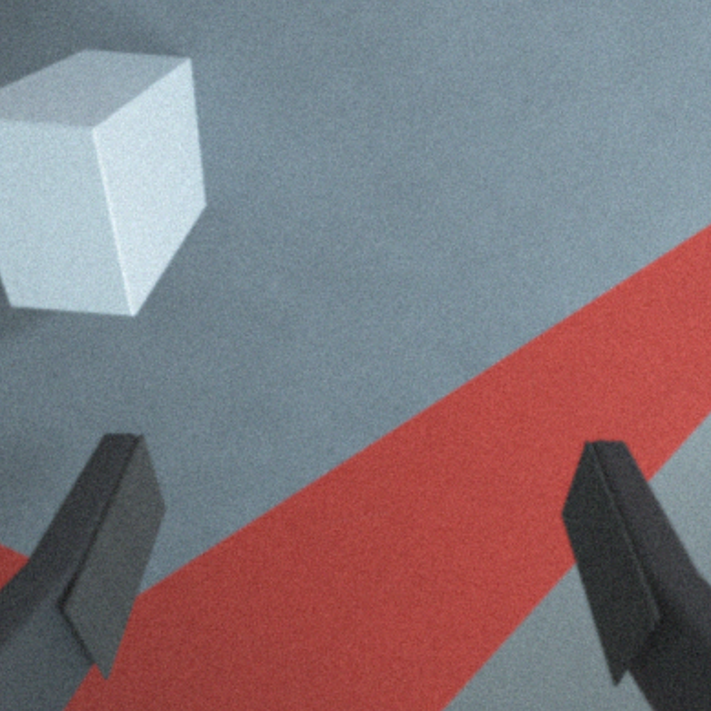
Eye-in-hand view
dist the box at pixel (84, 178) to the surface at (702, 176)? Give it in m. Answer in a sentence.
=> It's about 0.256 m.
dist the surface at (22, 437) to the surface at (174, 108)? Give it in m. Answer in a sentence.
=> It's about 0.275 m.
dist the surface at (474, 379) to the surface at (271, 57)? Give it in m. Answer in a sentence.
=> It's about 0.205 m.
dist the surface at (196, 547) to the surface at (333, 490)? Give it in m. Answer in a sentence.
=> It's about 0.134 m.
Is the surface at (174, 108) farther from the camera than the box at pixel (84, 178), or is it the other way around? Answer in a sentence.
=> The surface at (174, 108) is the more distant one.
How far into the scene is the surface at (474, 379), counting from the camera? Give it in m. Answer in a sentence.
=> I'd say 0.340 m.
